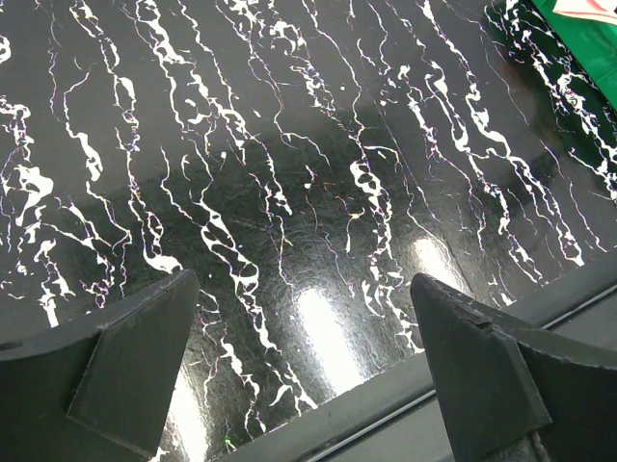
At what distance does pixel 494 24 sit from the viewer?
47.9 cm

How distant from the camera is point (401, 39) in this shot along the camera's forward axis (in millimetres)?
450

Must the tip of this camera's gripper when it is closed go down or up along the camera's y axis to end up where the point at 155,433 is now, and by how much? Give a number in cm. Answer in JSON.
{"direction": "down", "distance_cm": 4.0}

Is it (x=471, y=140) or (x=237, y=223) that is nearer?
(x=237, y=223)

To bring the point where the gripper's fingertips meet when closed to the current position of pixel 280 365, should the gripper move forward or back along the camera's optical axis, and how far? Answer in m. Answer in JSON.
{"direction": "forward", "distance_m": 0.189}

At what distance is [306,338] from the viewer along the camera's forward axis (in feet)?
1.139

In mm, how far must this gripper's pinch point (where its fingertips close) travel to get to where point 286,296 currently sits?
209

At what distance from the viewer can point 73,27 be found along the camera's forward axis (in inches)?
15.27

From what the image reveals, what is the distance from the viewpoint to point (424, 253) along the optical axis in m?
0.386

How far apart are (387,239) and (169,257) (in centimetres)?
21.2

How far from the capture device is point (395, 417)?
34.3 centimetres

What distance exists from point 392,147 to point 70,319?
1.157ft

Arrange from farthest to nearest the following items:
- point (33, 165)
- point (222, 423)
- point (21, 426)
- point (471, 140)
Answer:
1. point (471, 140)
2. point (33, 165)
3. point (222, 423)
4. point (21, 426)

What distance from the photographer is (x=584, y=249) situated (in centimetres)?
41.8

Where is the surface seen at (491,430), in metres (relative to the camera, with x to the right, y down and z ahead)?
(0.043, 0.046, 0.087)

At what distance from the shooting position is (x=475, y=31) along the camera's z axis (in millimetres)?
472

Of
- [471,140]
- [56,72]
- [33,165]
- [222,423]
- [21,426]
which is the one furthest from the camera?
[471,140]

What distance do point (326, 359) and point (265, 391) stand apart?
0.200 feet

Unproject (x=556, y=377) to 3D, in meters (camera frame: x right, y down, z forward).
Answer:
(0.043, 0.025, 0.064)

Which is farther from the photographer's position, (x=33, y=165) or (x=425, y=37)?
(x=425, y=37)

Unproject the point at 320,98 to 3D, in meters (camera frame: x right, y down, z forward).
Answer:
(0.012, -0.150, 0.412)

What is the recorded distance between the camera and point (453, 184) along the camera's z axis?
41.2cm

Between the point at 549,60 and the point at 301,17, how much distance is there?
32.3 cm

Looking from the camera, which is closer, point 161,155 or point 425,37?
point 161,155

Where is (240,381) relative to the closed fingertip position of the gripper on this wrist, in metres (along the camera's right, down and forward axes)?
(-0.059, 0.110, 0.180)

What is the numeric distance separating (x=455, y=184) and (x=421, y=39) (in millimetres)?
189

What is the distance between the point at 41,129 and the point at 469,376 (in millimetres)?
419
